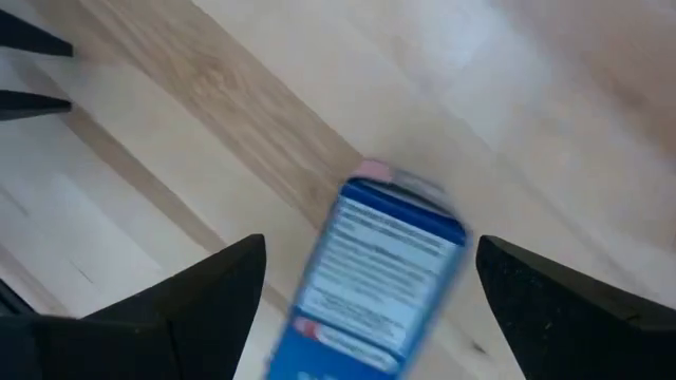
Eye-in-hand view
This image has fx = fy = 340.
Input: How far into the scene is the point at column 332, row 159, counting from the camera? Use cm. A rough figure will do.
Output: 18
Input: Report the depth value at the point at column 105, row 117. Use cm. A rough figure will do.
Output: 20
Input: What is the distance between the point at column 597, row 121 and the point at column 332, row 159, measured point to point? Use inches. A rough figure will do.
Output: 5
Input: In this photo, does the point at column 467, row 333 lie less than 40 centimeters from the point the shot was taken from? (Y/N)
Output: Y
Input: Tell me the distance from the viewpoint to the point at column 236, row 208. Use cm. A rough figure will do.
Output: 19
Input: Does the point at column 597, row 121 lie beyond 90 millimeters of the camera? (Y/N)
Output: Y
